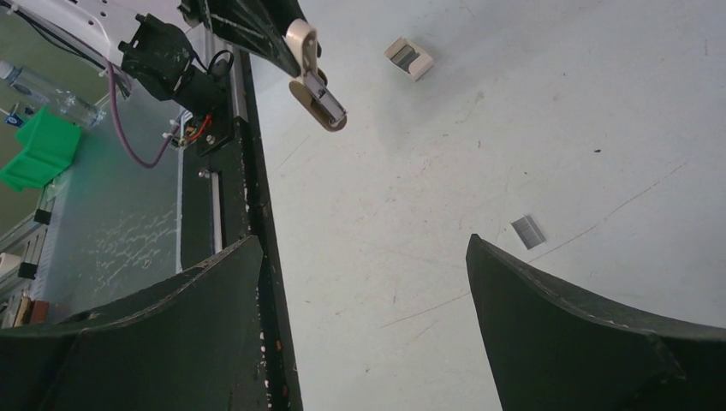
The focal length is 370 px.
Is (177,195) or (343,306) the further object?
(177,195)

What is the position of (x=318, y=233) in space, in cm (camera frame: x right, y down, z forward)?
(-5.1, 3.0, 39.9)

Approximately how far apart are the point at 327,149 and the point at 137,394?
0.39m

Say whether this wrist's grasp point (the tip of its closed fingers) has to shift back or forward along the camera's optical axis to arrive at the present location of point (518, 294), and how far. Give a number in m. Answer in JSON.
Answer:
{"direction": "back", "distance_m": 0.050}

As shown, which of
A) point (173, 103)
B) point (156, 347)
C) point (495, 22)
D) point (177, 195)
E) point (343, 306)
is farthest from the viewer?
point (173, 103)

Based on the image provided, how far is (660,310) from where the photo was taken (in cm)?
23.7

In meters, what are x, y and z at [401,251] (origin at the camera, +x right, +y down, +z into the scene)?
(0.032, 0.042, 0.343)

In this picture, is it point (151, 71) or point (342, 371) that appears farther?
point (151, 71)

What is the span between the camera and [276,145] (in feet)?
1.62

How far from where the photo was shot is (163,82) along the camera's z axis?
496 millimetres

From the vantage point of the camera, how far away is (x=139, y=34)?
1.541 feet

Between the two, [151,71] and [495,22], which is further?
[151,71]

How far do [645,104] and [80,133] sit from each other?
1037mm

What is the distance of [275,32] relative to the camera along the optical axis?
0.951 feet

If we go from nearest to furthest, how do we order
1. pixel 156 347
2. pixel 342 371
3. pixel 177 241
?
pixel 156 347 → pixel 342 371 → pixel 177 241

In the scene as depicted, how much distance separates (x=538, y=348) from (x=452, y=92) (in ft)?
1.12

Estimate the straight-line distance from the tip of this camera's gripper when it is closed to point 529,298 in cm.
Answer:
7.1

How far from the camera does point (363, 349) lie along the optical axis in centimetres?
32.3

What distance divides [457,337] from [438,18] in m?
0.36

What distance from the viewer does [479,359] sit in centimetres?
27.6

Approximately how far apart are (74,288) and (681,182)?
78.6 centimetres

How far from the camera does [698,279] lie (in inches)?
9.21

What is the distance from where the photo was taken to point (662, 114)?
0.28 meters

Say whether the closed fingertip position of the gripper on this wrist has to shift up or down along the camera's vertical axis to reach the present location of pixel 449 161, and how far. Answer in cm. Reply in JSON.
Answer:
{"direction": "up", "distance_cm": 6.0}

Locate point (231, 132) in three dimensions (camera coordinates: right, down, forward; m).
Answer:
(-0.199, -0.108, 0.544)

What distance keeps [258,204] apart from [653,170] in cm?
40.9

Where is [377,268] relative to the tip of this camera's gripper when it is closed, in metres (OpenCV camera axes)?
(0.012, 0.042, 0.199)
